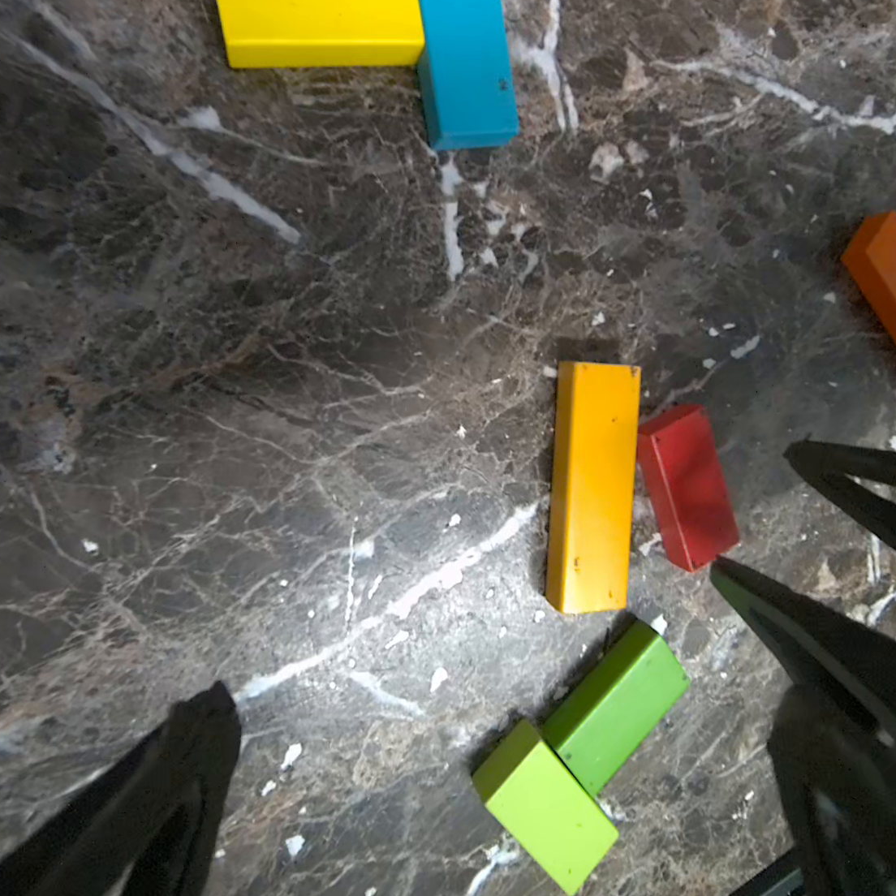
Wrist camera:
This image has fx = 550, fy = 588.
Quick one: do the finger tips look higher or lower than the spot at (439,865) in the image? In the image, the finger tips appear higher than the spot at (439,865).
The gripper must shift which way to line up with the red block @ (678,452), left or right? Should be right.
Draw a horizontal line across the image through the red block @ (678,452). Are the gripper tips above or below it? In the image, the gripper tips are below the red block @ (678,452).
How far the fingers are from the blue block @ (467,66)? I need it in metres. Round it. approx 0.18 m
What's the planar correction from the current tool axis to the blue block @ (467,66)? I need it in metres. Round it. It's 0.01 m left and 0.10 m up in the gripper's frame.
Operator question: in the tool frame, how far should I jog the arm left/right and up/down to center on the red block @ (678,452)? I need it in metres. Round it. In the tool frame, pointing the fingers straight at the red block @ (678,452) calls for a shift of 0.08 m right and 0.03 m down.
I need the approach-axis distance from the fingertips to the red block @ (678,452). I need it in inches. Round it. It's 5 in.
